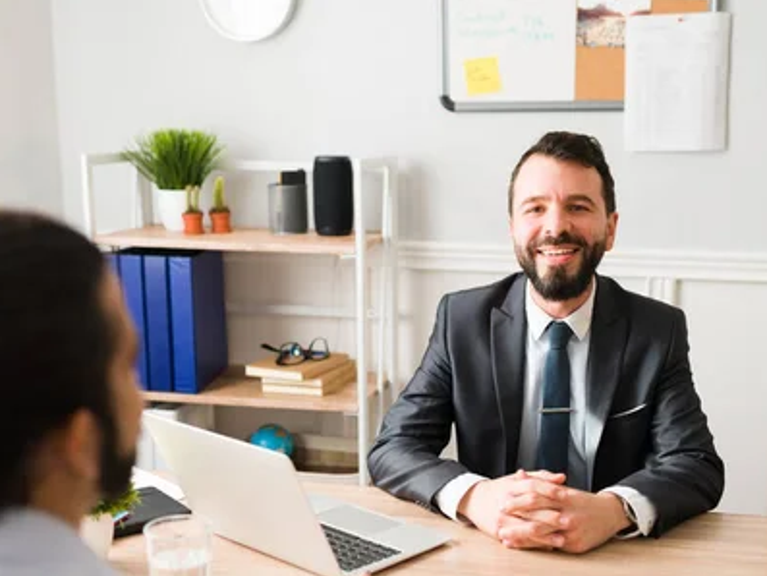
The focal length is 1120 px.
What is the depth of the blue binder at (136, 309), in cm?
318.2
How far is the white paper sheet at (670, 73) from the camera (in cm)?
309.6
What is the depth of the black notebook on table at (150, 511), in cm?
174.4
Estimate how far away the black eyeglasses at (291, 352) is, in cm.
342.4
